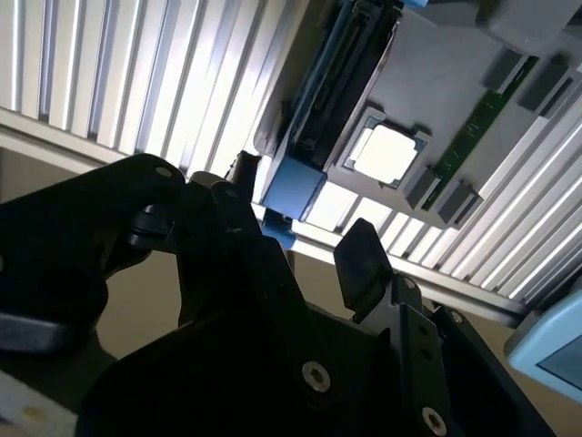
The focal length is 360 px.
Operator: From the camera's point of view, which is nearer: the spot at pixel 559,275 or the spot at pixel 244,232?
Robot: spot at pixel 244,232
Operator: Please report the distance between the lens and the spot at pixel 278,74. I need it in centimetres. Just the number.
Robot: 27.9
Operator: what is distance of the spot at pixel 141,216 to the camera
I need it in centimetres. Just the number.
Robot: 9.3
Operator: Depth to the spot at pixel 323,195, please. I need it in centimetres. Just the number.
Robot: 33.6
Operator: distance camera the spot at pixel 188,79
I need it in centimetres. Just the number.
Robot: 28.3
